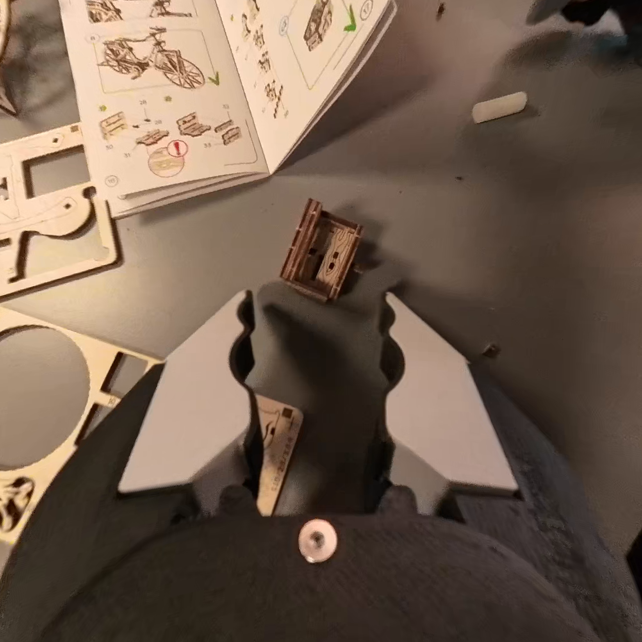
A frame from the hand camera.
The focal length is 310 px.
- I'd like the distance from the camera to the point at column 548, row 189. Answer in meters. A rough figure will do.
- Approximately 0.17 meters.
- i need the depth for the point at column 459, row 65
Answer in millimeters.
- The camera is 192 millimeters from the point at column 459, row 65.
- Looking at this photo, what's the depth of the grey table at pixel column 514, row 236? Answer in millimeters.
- Estimated at 165 millimeters.
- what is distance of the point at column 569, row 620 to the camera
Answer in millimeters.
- Approximately 42 millimeters.
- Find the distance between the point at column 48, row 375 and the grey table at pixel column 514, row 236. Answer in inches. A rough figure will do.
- Best guess: 10 inches.
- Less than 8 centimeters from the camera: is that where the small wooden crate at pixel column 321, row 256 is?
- no
